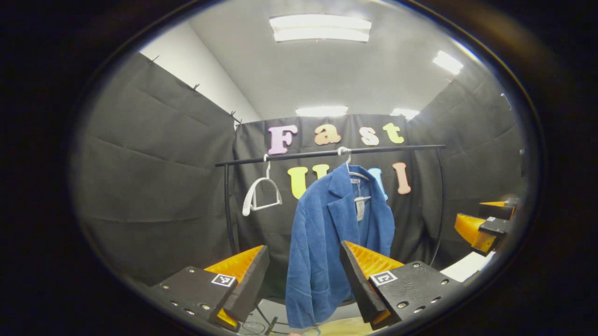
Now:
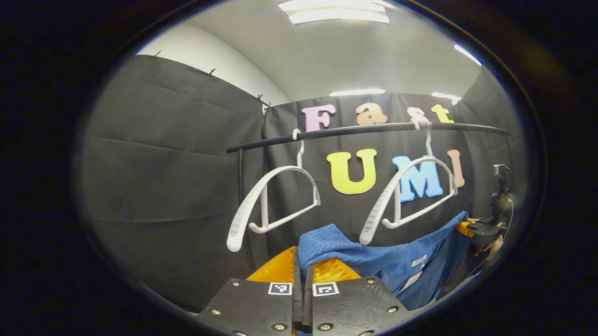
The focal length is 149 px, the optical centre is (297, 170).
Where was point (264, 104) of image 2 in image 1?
[236, 121]
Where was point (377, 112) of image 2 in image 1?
[332, 132]
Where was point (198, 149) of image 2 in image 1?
[181, 159]
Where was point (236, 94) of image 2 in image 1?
[213, 111]
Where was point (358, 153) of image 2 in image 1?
[313, 167]
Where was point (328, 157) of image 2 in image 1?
[289, 171]
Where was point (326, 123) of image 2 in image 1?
[288, 142]
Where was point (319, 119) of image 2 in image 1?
[283, 138]
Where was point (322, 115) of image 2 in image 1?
[286, 135]
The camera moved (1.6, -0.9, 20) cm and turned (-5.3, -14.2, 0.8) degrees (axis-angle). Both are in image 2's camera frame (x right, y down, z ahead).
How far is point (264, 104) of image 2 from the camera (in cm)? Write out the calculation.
Match in image 1: (236, 121)
Lens distortion: too large to triangulate
Depth ≈ 134.6 cm
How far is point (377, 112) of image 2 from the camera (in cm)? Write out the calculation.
Match in image 1: (332, 132)
Lens distortion: too large to triangulate
Depth ≈ 93.4 cm
